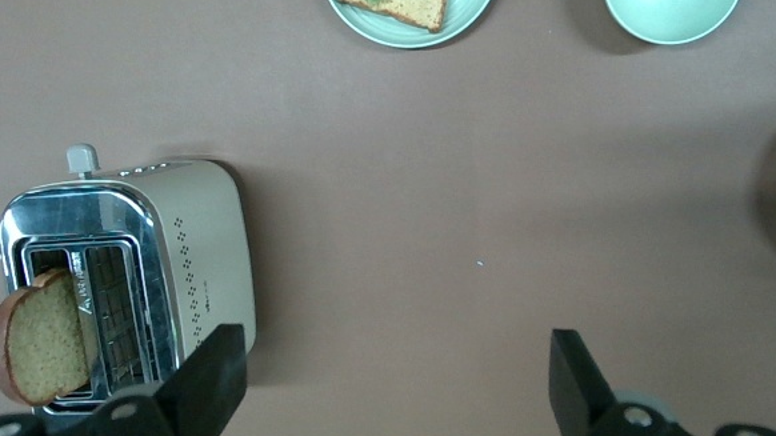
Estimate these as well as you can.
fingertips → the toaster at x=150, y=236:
363 mm.
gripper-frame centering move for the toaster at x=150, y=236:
Left 233 mm; down 27 mm.
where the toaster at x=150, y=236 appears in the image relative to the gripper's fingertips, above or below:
Above.
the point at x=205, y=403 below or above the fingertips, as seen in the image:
Below.
